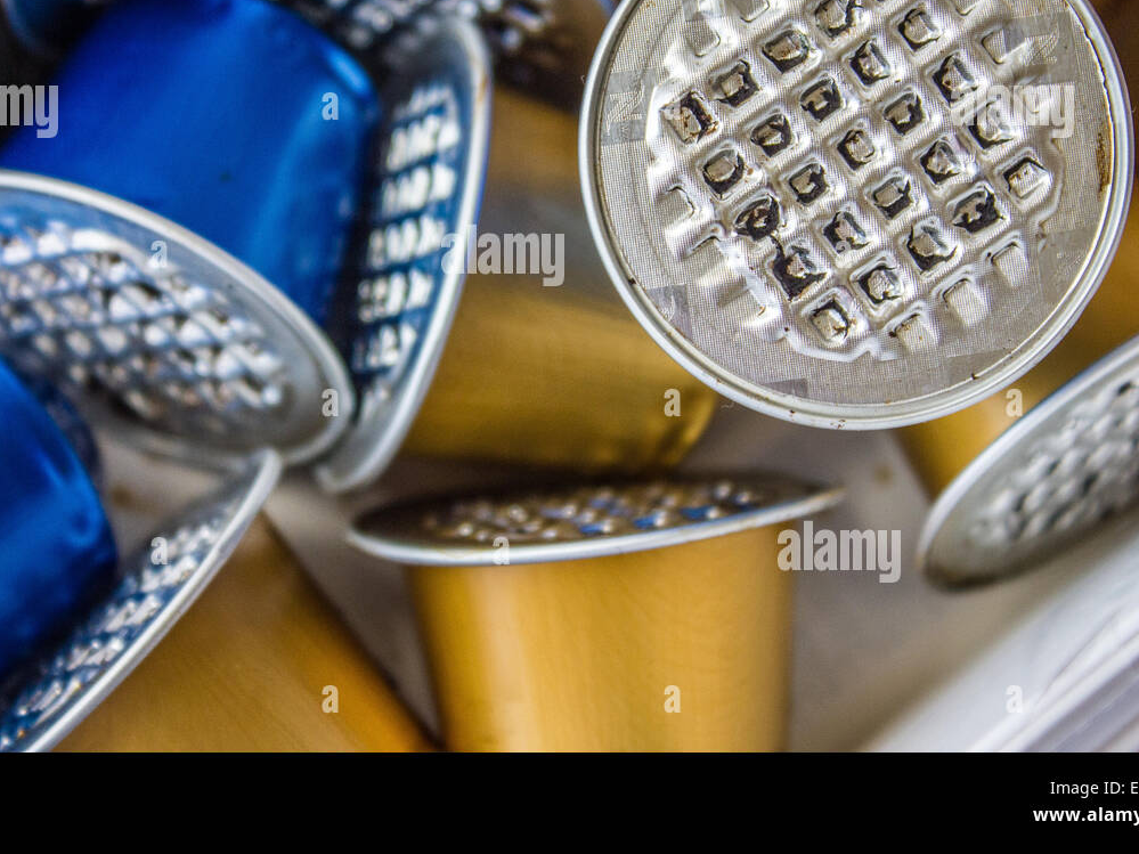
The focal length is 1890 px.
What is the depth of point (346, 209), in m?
0.151
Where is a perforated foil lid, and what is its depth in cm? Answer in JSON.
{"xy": [857, 149], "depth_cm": 12.5}
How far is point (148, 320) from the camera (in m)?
0.142
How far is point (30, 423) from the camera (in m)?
0.144
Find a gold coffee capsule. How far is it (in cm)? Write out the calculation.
Location: (604, 616)
Edge pixels: (350, 539), (786, 620)
Span in the image = sqrt((786 - 350)^2 + (620 - 539)^2) = 443 px
Real span: about 3.3 cm
Depth = focal length * real span / span in the image = 1890 * 3.3 / 443 = 14.1 cm
